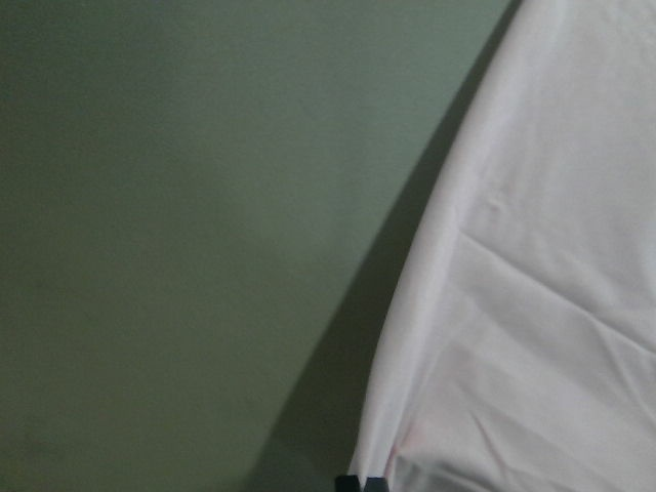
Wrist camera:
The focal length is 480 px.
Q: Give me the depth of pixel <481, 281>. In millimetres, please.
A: around 189mm
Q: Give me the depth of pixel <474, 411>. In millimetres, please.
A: around 187mm
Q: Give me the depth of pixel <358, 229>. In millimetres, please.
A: around 181mm
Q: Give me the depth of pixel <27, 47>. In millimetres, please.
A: around 163mm
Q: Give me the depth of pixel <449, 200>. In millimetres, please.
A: around 188mm
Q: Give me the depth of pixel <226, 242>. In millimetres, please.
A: around 173mm
